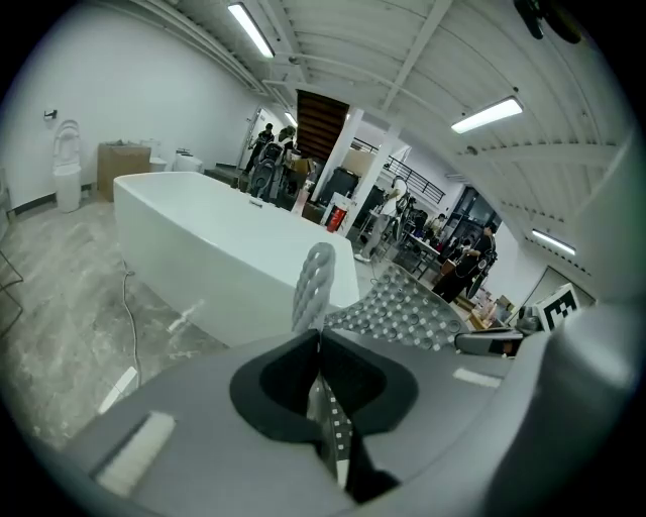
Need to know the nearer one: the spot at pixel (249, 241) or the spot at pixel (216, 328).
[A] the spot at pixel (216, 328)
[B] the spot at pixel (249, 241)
B
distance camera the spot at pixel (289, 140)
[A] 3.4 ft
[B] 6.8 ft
B
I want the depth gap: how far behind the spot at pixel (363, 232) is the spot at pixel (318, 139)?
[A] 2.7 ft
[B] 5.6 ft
A
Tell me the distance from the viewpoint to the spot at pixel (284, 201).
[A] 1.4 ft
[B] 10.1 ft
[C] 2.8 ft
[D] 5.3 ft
B
